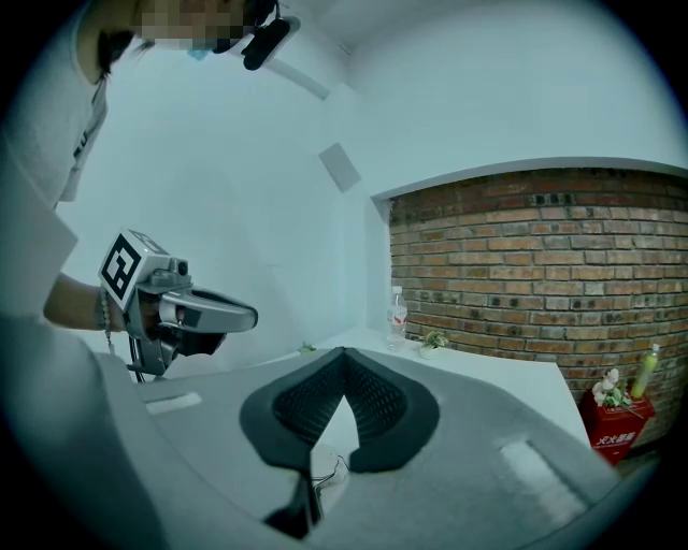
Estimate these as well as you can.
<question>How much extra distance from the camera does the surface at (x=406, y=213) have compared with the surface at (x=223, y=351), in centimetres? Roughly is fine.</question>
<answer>35</answer>
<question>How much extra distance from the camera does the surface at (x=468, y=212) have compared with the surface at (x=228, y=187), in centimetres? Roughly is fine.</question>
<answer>12</answer>
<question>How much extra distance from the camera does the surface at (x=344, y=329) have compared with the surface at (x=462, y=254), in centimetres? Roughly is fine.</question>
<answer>21</answer>
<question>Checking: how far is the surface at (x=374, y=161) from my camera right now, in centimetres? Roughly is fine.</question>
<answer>72</answer>
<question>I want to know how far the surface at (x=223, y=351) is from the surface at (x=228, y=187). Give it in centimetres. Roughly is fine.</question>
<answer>56</answer>
